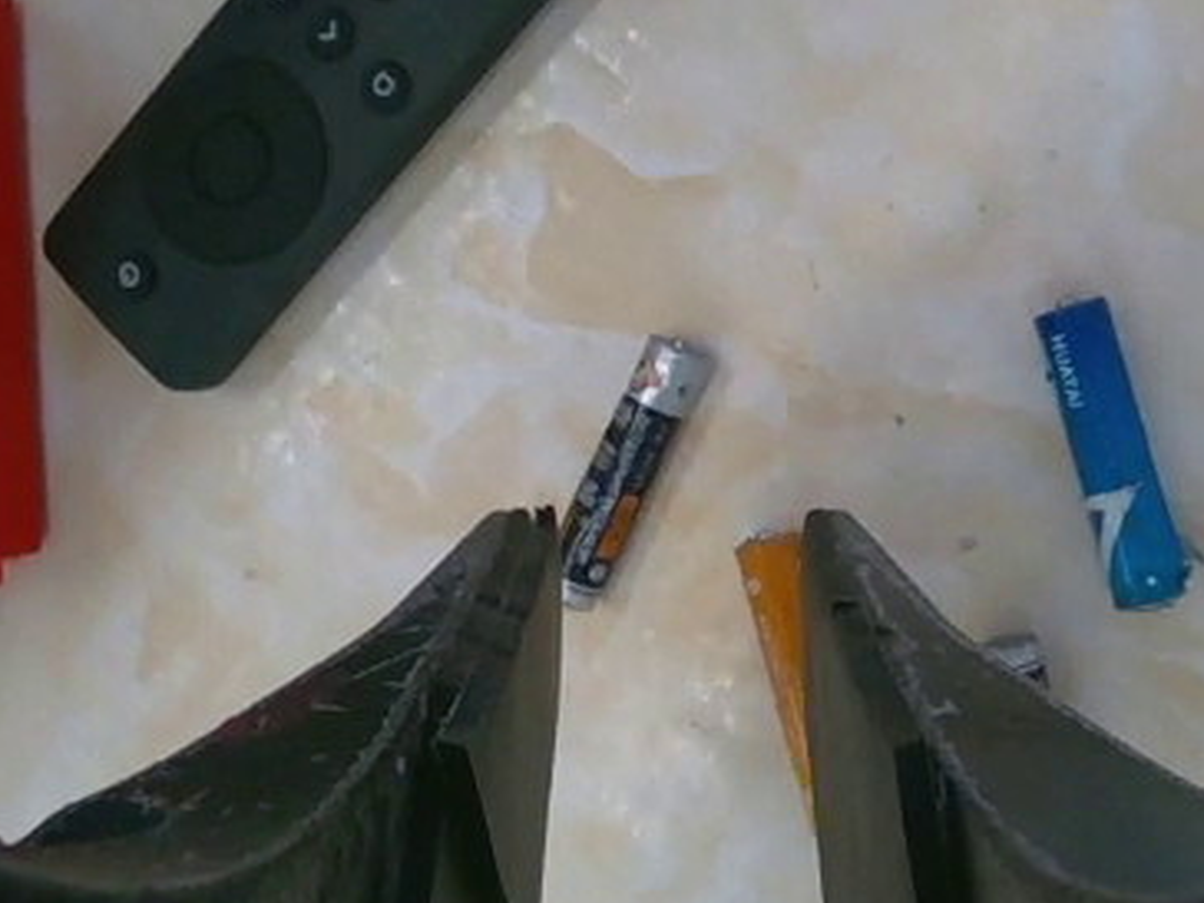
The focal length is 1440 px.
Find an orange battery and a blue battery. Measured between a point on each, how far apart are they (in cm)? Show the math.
Orange battery: at (762, 580), depth ≈ 20.7 cm
Blue battery: at (1132, 517), depth ≈ 19.2 cm
Offset across the image ≈ 5.0 cm
Depth offset = 20.7 − 19.2 = 1.5 cm
Distance = √(offset across the image² + depth offset²) = √(5.0² + 1.5²) = 5.2 cm
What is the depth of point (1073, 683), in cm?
20.3
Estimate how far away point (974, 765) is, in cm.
8.2
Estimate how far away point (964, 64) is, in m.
0.208
